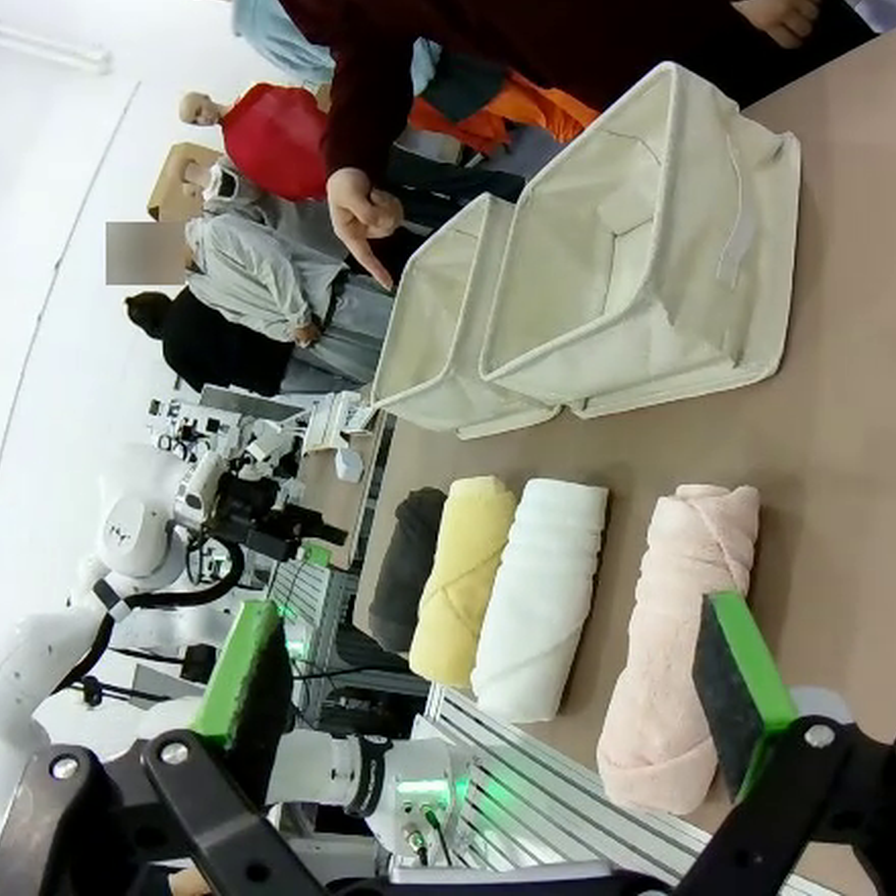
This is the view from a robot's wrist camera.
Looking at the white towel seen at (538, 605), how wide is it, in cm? Best guess: 8.3 centimeters.
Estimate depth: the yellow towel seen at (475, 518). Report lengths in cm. 76.7 centimeters from the camera.
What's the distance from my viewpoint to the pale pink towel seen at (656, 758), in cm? The depth is 41.1 centimeters.
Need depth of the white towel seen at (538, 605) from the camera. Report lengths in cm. Roughly 60.1 centimeters from the viewpoint.
